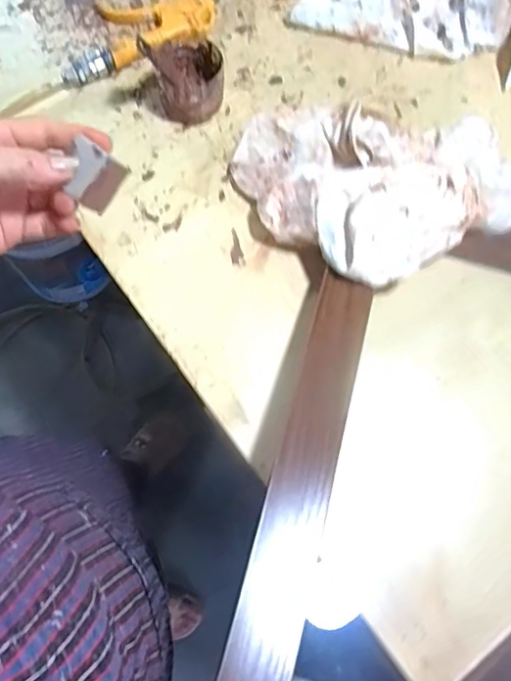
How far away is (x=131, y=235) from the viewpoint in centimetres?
52.7

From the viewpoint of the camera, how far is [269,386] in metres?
0.488

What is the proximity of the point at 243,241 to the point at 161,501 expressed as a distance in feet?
2.825

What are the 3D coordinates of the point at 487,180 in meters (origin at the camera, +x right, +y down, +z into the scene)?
(0.219, -0.150, 0.545)

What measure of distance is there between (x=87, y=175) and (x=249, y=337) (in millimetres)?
212

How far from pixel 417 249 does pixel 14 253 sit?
38.63 inches

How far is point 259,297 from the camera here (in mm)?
514

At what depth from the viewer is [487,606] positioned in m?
0.445

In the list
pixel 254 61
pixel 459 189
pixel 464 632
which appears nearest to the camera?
pixel 464 632

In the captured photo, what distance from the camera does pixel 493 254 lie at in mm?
544

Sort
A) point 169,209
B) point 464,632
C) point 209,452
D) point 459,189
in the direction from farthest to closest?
point 209,452 > point 169,209 > point 459,189 > point 464,632

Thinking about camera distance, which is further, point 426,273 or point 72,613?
point 426,273

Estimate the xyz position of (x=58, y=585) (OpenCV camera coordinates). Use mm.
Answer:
(-103, 128, 275)

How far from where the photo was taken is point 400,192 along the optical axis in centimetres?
47.9

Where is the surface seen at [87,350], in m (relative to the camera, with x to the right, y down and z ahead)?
(-0.442, 0.029, 1.425)

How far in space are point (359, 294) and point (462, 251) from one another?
5.14 inches

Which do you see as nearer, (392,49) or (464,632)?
(464,632)

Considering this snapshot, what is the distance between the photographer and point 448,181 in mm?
483

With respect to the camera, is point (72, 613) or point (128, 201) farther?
point (128, 201)

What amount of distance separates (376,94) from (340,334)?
0.294 metres

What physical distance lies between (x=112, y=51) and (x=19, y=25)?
0.112 metres

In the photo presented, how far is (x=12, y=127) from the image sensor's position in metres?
0.348

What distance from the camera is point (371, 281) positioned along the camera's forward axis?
480 millimetres
